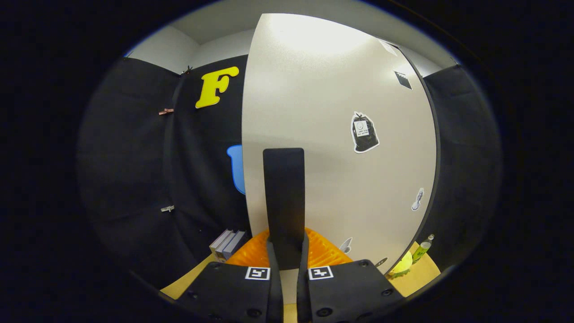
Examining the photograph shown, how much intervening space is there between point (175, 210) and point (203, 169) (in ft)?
1.24

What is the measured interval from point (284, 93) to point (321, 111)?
45mm

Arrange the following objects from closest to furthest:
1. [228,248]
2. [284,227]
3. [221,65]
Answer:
[284,227], [228,248], [221,65]

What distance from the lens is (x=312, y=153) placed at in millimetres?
148

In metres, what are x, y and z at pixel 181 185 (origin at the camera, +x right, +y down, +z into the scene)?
(-0.630, 0.123, 0.675)

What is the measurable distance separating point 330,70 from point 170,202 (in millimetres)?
1004

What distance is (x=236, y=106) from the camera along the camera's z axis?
26.56 inches

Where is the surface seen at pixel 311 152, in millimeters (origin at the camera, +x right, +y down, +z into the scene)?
(21, -18, 148)

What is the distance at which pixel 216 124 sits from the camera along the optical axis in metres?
0.68

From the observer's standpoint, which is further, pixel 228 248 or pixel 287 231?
pixel 228 248

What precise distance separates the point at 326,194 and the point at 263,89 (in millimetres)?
149

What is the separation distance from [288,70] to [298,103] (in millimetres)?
53

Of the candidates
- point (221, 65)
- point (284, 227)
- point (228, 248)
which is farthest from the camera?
point (221, 65)

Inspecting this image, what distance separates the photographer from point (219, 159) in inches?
27.22

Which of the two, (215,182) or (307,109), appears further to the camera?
(215,182)

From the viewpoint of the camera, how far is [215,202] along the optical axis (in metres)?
0.70

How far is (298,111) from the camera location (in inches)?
5.58

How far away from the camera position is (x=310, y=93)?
141mm

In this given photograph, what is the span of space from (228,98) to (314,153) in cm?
75.8

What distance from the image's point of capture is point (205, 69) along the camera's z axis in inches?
25.51

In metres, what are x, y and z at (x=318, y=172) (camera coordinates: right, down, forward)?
(0.029, 0.007, 0.152)

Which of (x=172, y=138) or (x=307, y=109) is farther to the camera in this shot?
(x=172, y=138)

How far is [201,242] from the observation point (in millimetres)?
685
